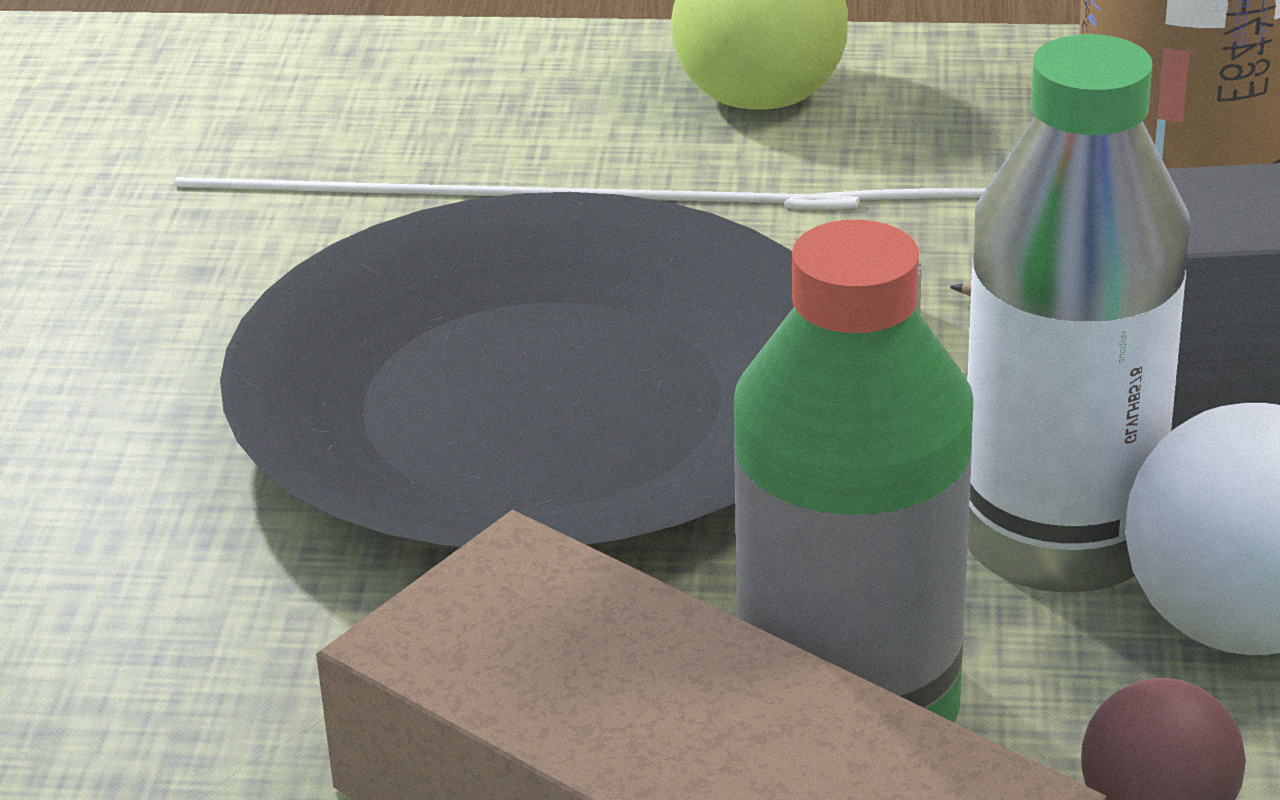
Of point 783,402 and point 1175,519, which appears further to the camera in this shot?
point 1175,519

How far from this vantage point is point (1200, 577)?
71.1 centimetres

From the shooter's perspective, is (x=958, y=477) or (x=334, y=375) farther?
(x=334, y=375)

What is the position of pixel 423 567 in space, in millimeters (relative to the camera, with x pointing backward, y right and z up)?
(-788, -61, -48)

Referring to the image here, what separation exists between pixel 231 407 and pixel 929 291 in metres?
0.231

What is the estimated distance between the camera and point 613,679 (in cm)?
67.4

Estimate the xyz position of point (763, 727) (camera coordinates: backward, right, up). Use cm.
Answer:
(-65.8, 2.9, -7.8)

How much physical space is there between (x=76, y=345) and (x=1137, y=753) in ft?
1.269

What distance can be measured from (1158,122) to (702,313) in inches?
6.95

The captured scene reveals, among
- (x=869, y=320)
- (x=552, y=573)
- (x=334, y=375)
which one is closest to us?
(x=869, y=320)

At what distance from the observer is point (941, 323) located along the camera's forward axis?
882 mm

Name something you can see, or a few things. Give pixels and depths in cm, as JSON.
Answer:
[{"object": "bottle", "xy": [857, 471], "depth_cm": 65.8}]

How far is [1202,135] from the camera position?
36.61 inches

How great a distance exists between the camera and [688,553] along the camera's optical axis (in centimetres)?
78.9

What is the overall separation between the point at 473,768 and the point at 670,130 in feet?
1.238

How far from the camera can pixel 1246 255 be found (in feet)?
2.531

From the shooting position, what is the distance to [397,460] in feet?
2.702

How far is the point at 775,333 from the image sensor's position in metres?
0.676
